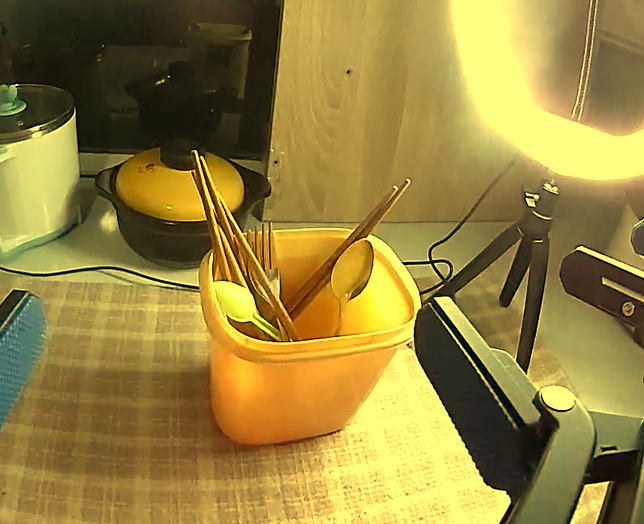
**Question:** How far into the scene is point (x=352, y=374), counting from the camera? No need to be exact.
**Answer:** around 31 centimeters

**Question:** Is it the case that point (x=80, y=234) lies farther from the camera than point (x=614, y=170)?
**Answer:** yes

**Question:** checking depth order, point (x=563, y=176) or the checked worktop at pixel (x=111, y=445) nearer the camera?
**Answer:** the checked worktop at pixel (x=111, y=445)

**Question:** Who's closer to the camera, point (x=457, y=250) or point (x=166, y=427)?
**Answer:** point (x=166, y=427)

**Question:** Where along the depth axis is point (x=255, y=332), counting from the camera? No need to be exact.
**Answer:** around 34 centimeters

